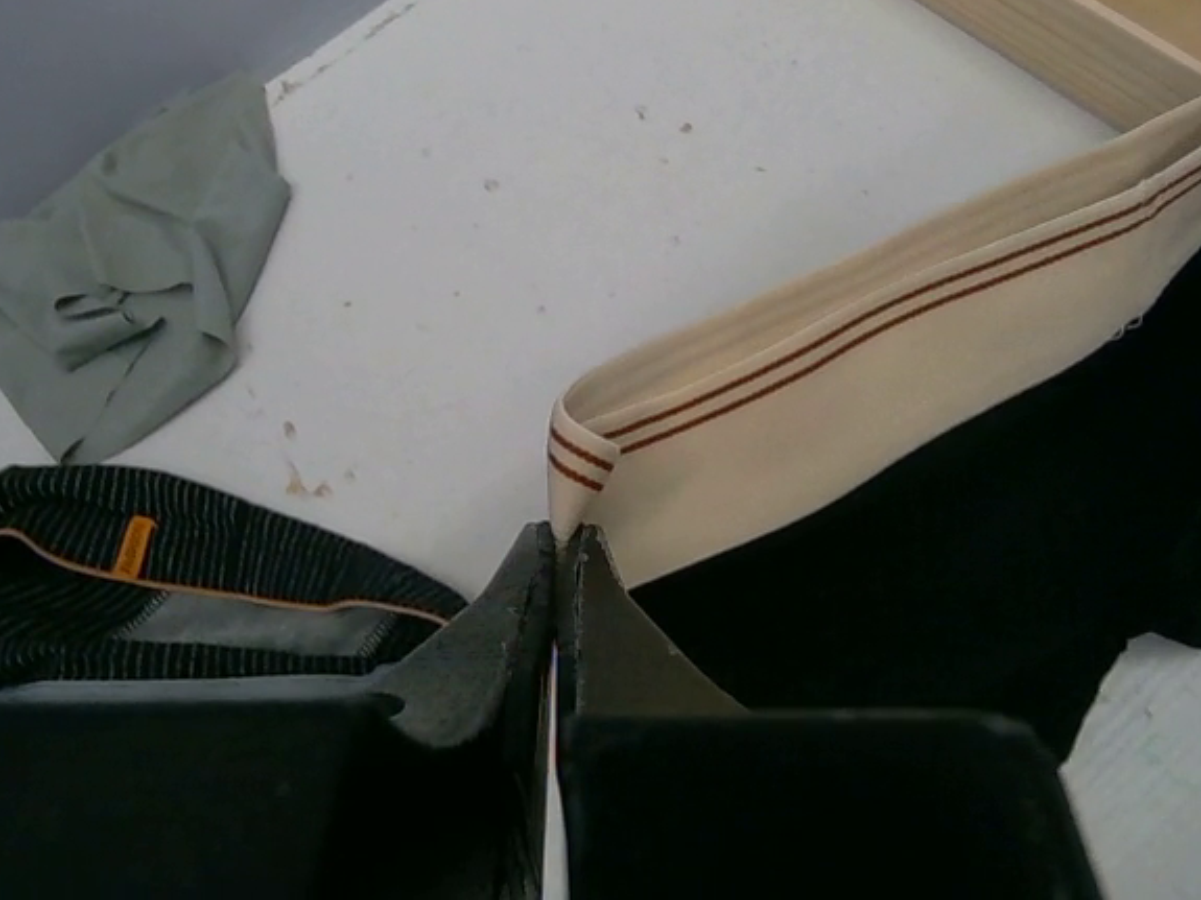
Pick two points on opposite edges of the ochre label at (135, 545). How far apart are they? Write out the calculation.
Actual size ≈ 2.8 cm
Edges: (125, 577), (145, 516)
Size in pixels = √((145 - 125)² + (577 - 516)²) = 64 px
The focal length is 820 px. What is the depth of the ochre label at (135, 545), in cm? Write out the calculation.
Distance from the camera = focal length · actual size / size in pixels = 820 · 2.8 / 64 = 35.9 cm
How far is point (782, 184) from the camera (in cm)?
41.0
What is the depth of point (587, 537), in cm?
13.4
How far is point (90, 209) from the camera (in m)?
0.44
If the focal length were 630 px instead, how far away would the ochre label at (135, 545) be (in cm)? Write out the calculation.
Distance from the camera = focal length · actual size / size in pixels = 630 · 2.8 / 64 = 27.6 cm
